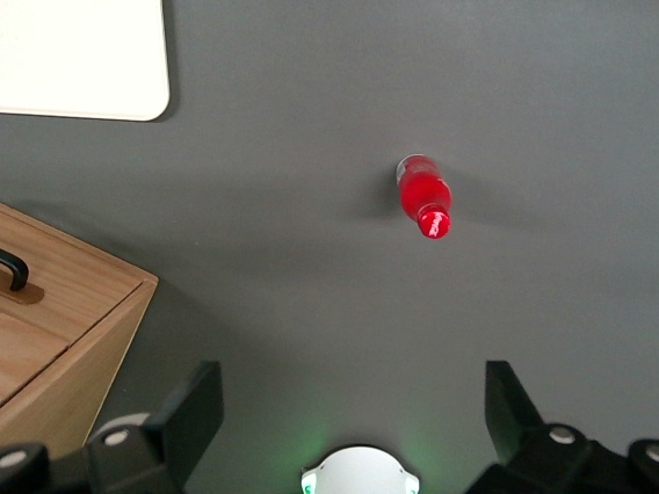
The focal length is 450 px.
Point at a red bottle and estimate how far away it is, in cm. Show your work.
Pixel: (425, 194)
Edge pixels: (402, 209), (447, 184)
Span in the image = √((447 - 402)² + (209 - 184)²) = 51 px
Physical span ≈ 5.2 cm
Distance = focal length × physical span / span in the image = 450 × 5.2 / 51 = 45.9 cm
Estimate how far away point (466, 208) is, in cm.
58.6
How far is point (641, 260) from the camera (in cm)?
61.5
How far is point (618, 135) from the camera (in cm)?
55.9
